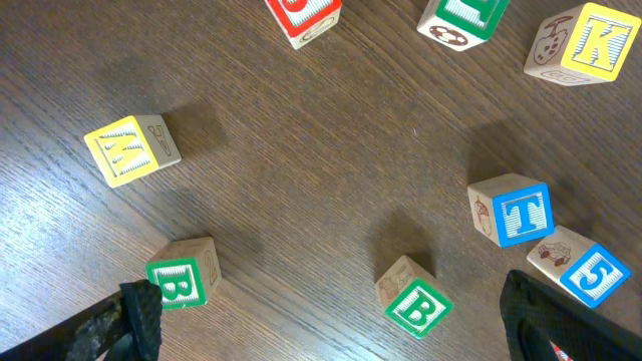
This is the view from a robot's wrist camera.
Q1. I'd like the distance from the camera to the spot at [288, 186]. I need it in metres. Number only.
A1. 0.203

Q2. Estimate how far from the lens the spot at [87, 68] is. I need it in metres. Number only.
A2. 0.189

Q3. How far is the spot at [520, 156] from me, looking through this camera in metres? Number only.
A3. 0.200

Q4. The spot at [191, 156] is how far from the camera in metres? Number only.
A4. 0.200

